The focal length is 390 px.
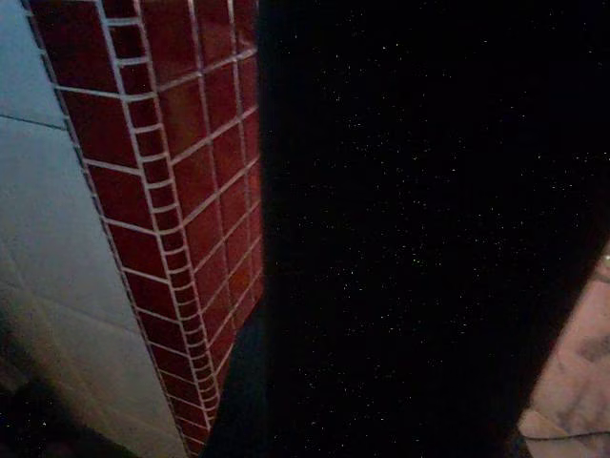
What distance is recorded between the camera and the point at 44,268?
34.8cm

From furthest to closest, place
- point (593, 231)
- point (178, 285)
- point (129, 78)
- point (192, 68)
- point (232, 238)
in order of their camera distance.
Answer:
point (232, 238)
point (178, 285)
point (192, 68)
point (129, 78)
point (593, 231)

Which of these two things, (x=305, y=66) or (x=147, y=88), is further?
(x=147, y=88)

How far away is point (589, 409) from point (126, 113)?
3.466 feet

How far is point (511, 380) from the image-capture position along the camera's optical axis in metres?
0.068

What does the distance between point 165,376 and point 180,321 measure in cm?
9.7

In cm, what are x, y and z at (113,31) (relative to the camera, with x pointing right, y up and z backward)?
(-9.0, 9.0, -18.2)

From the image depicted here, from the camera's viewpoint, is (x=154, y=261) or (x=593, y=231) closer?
(x=593, y=231)

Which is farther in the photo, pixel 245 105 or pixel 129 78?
pixel 245 105

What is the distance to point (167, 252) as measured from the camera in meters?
0.261

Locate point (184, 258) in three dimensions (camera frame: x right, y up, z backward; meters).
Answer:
(-0.087, -0.025, -0.277)

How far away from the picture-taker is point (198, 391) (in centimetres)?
36.6

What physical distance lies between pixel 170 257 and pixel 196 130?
3.43 inches

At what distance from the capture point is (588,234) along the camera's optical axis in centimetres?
6.4

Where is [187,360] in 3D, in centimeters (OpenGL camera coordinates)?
(-10.3, -11.8, -33.5)

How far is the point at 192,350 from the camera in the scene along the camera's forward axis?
0.327 meters

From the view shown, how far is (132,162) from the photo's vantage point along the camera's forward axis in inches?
8.56

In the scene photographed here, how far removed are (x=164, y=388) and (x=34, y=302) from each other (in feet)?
0.547

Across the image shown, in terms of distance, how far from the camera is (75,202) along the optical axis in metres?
0.278

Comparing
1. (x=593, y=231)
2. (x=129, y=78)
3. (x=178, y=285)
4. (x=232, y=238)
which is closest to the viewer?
(x=593, y=231)

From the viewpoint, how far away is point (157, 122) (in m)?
0.217

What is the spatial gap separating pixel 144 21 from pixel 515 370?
0.212 m

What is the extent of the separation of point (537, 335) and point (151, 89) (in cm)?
20.7
